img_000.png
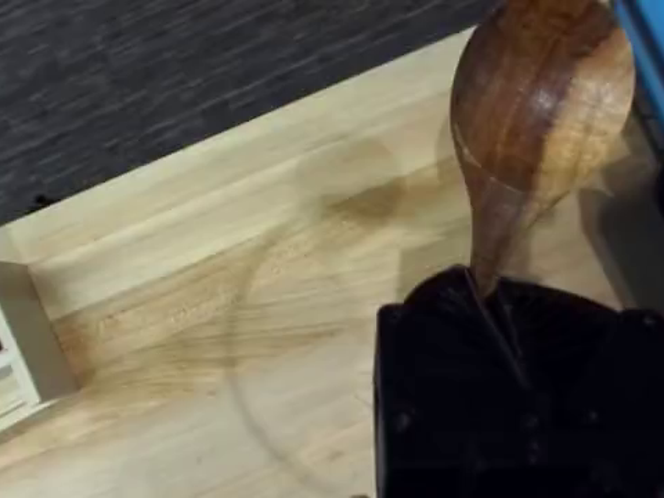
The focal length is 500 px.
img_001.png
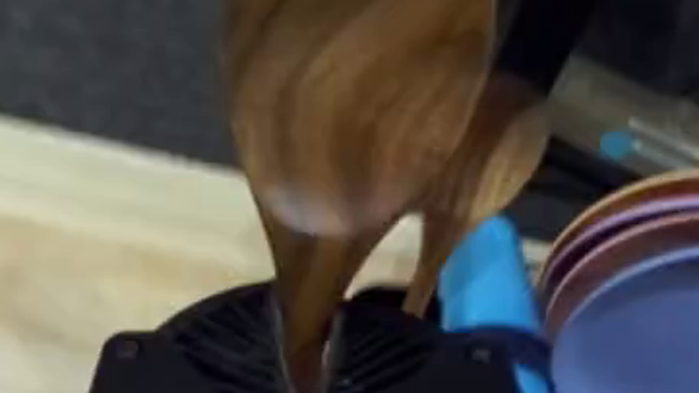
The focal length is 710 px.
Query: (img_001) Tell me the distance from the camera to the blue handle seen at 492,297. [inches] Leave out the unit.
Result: 18.0
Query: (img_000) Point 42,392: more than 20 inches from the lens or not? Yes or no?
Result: no
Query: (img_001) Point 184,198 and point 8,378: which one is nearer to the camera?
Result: point 8,378
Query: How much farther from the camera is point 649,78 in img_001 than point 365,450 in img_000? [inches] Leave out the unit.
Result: 77.5
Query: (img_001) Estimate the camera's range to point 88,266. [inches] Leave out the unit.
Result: 20.5
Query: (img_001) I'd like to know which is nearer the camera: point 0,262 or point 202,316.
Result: point 202,316
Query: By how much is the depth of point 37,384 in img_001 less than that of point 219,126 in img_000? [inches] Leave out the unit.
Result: 35.0
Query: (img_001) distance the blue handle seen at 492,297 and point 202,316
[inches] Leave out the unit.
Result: 12.7
